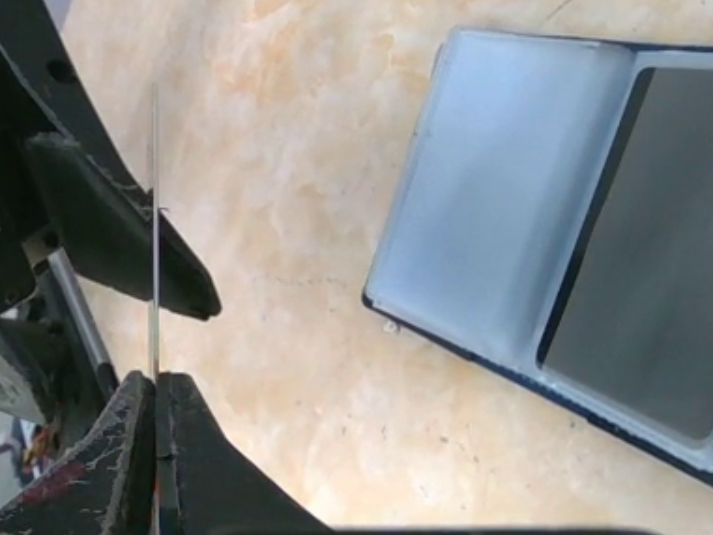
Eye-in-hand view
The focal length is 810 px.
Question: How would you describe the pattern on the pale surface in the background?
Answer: It has a mottled, marble-like pattern in cream and peach tones with small dark specks.

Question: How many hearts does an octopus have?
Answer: Three

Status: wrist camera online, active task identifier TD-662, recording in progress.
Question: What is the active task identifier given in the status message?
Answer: TD-662

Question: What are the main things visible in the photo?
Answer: Black gripper parts, a thin rod, a dark-edged case-like object and a tabletop-like surface

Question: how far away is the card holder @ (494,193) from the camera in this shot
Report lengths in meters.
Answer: 0.263 m

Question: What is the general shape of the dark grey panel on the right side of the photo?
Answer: Rectangular with rounded corners

